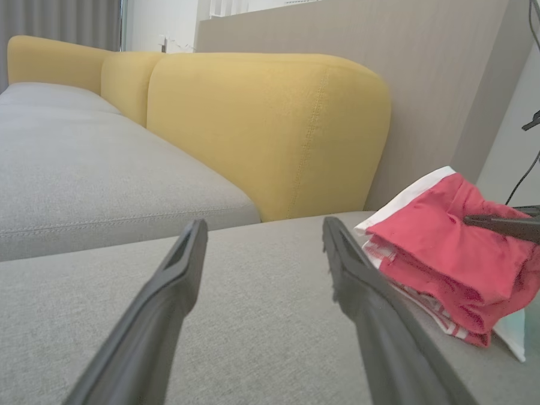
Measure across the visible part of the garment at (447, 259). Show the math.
Real size: about 14.2 cm
Edges: (410, 298), (501, 204)
Size in pixels = sqrt((501 - 410)^2 + (298 - 204)^2) = 131 px
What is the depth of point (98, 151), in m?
0.675
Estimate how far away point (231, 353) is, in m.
0.210
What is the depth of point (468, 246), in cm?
30.2
